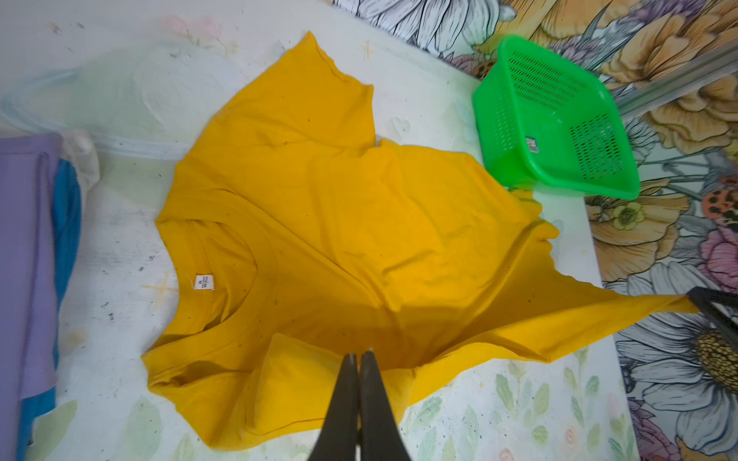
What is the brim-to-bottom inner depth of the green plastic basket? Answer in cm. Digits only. 9.2
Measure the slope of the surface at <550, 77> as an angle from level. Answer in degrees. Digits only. 78
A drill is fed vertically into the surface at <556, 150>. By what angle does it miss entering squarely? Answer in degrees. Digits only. 2
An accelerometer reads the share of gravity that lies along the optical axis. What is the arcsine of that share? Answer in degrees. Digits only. 60
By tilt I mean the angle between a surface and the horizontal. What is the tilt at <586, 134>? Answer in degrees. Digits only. 83
